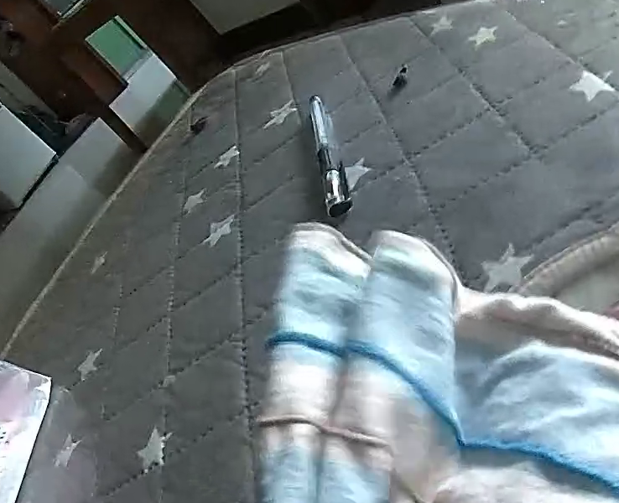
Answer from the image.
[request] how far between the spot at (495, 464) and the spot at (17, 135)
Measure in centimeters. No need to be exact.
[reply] About 471 centimeters apart.
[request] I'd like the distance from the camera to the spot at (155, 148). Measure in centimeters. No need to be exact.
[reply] I'd estimate 64 centimeters.
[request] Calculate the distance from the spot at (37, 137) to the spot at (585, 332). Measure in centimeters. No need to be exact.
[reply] It's about 479 centimeters.
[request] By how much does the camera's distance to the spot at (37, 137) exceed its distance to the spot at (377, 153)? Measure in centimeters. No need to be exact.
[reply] It's 400 centimeters deeper.
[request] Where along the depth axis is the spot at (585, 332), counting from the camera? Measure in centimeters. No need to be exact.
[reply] Looks like 19 centimeters.
